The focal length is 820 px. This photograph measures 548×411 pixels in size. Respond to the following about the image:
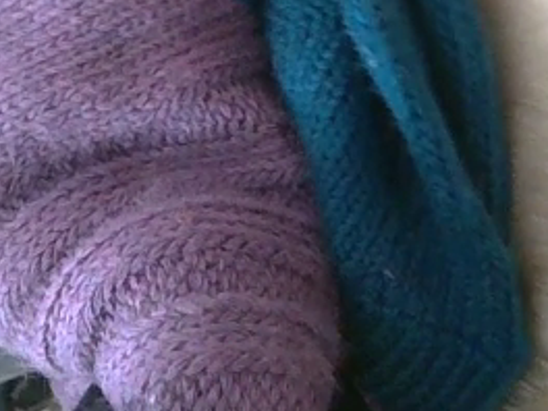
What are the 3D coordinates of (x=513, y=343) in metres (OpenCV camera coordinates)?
(0.021, 0.012, 0.077)

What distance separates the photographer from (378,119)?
0.08 meters

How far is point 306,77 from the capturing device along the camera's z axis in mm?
80

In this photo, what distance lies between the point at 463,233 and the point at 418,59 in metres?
0.02

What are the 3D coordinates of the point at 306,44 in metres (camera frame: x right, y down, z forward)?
(0.003, -0.016, 0.080)

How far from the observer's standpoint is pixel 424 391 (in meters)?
0.08

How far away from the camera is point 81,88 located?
0.08 m

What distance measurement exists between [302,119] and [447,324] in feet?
0.08

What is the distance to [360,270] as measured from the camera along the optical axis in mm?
81

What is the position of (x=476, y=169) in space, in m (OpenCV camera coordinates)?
(0.018, -0.004, 0.077)

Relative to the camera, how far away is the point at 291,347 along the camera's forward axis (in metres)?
0.07

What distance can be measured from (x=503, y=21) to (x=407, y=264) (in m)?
0.02

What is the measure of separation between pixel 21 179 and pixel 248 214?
2.3 cm

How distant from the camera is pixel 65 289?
0.08 metres

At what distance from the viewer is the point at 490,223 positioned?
7.5 centimetres

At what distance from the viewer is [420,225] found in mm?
79

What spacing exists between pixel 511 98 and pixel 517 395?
0.093 ft

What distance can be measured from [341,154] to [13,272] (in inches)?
1.34
